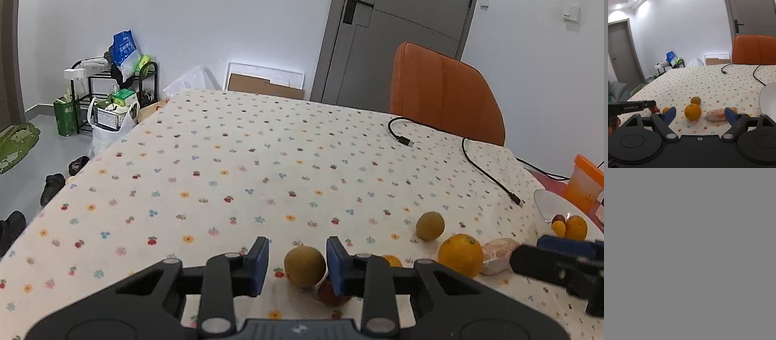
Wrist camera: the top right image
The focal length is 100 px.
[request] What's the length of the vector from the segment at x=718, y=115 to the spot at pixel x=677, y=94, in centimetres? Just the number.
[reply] 18.0
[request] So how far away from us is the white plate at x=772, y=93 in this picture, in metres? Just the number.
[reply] 0.180
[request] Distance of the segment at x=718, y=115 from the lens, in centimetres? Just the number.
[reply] 18.4
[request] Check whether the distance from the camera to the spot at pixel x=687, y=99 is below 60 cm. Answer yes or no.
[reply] Yes.
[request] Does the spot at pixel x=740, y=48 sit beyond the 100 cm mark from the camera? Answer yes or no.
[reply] No.
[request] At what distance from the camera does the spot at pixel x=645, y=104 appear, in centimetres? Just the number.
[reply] 20.5
